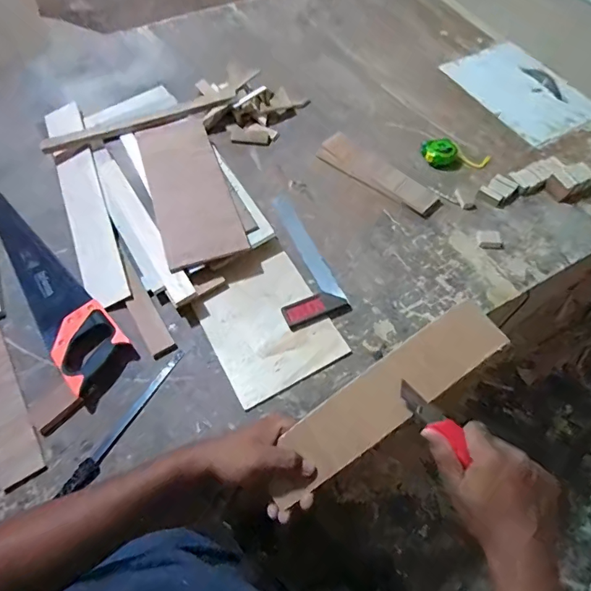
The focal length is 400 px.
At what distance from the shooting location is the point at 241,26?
1.315 metres

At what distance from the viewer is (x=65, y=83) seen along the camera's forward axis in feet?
3.574

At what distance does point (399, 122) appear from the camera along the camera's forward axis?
1.023 meters

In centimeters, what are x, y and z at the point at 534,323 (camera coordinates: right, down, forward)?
(108.8, 12.8, 183.9)

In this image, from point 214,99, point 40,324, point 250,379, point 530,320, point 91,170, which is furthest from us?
point 530,320

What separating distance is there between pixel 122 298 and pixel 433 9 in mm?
1363

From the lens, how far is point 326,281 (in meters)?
0.792

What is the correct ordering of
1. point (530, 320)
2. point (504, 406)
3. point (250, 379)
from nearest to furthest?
point (250, 379) → point (504, 406) → point (530, 320)

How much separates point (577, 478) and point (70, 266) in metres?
1.781

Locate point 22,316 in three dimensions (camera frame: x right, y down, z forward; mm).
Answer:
(-532, 40, 787)

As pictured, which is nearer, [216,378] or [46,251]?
[216,378]

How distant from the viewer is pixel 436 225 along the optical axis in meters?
0.870

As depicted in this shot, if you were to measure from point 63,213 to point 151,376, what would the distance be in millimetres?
430

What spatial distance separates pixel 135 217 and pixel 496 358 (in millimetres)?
1563

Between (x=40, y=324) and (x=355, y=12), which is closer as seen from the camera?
(x=40, y=324)

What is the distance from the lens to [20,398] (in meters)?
0.703

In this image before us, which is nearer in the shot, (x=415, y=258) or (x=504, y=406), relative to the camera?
(x=415, y=258)

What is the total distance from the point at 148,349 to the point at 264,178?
461mm

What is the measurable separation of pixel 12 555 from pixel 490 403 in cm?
161.3

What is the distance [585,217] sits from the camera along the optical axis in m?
0.868

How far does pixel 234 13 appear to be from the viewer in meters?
1.298

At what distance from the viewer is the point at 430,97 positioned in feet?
3.657

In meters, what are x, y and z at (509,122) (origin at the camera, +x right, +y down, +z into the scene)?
(0.570, -0.463, 1.077)
